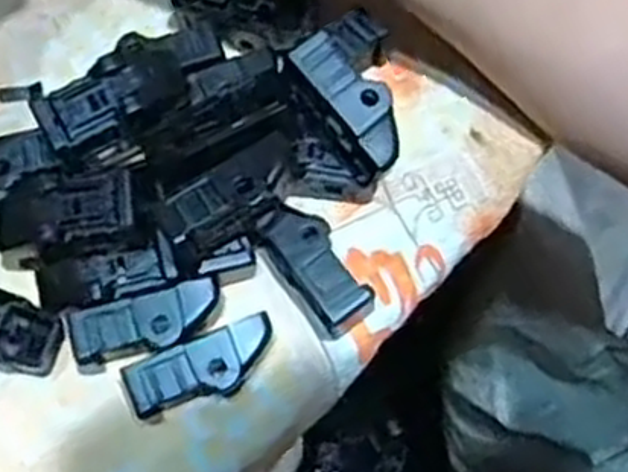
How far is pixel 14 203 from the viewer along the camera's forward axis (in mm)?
315

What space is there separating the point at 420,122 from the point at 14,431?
0.174 meters

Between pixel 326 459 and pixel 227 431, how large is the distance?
2.064 feet

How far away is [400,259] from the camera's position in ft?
1.109

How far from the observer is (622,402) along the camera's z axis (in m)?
0.629

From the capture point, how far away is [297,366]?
32.9 centimetres

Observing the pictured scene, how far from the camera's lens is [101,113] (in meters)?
0.315

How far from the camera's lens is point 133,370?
30.8 centimetres

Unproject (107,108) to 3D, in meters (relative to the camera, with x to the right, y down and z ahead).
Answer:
(-0.066, -0.040, 0.315)

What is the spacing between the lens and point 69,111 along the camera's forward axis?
316 millimetres

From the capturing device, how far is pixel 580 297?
599 mm

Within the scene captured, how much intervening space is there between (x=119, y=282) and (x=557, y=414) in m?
0.408

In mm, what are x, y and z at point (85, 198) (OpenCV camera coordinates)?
(-72, -12, 311)

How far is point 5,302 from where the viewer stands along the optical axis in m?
0.323

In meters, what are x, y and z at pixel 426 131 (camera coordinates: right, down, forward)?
(0.040, -0.037, 0.353)
